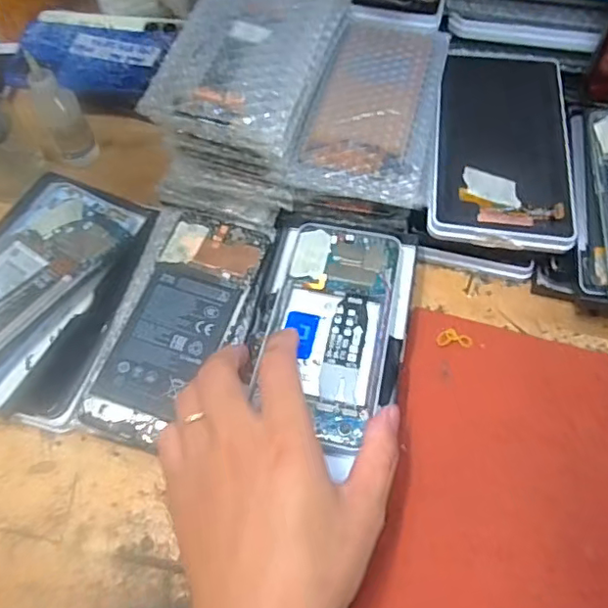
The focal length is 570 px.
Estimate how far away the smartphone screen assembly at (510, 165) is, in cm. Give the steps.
Edge pixels: (504, 56), (504, 248)
Physical span ≈ 14.8 cm
Apparent span = 248 - 56 = 192 px
Depth = focal length × physical span / apparent span = 570 × 14.8 / 192 = 43.9 cm
